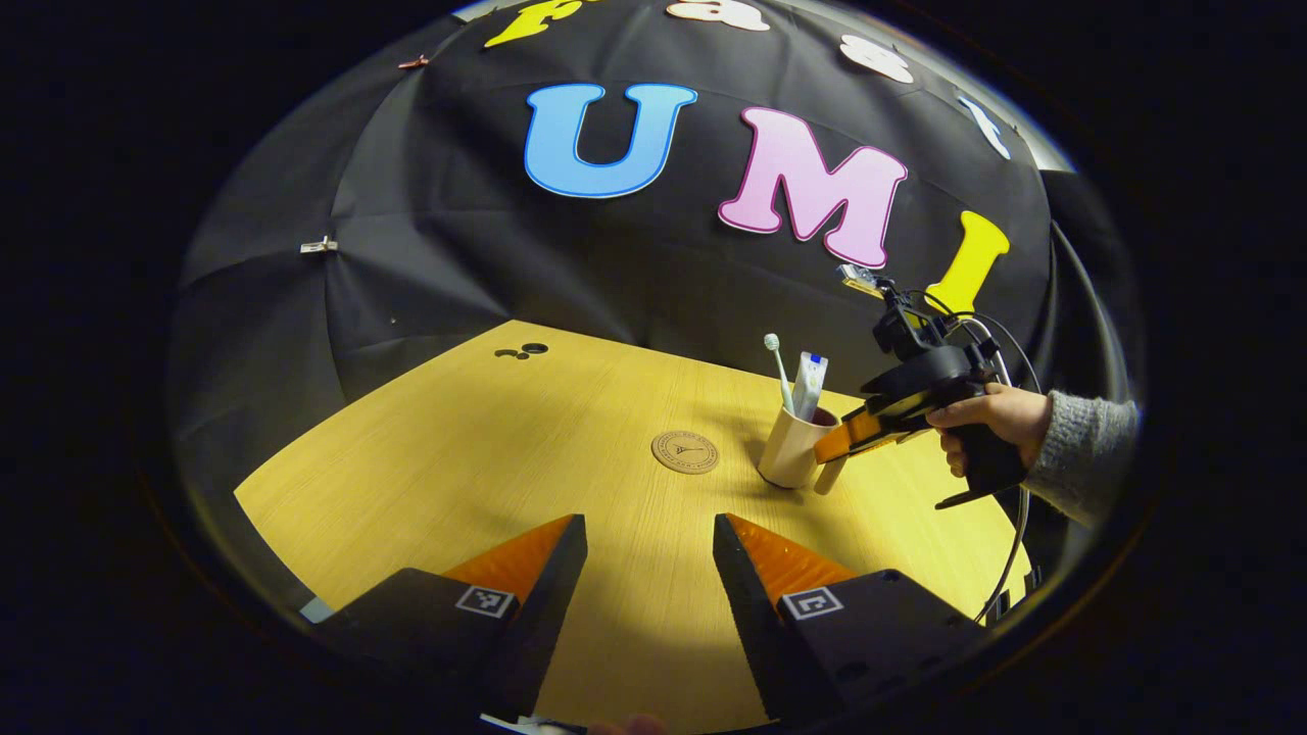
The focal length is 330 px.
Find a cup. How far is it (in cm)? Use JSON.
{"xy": [792, 450], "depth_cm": 34.4}
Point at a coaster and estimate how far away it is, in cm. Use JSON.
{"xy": [686, 450], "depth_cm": 40.3}
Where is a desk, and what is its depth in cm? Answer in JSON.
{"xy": [490, 450], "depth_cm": 32.7}
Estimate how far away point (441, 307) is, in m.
0.629
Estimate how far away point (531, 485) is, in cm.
29.4
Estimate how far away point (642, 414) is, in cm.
47.0
